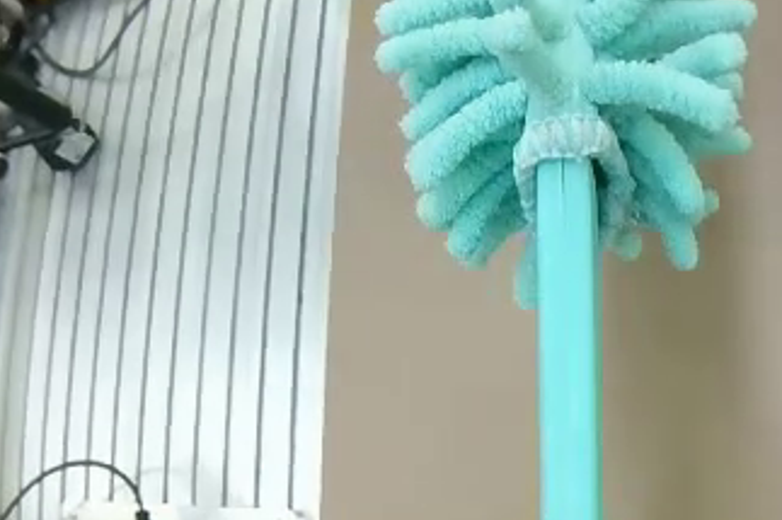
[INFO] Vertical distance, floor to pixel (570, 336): 30.0 centimeters
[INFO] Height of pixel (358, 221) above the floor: 0.0 centimeters
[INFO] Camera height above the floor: 42.7 centimeters
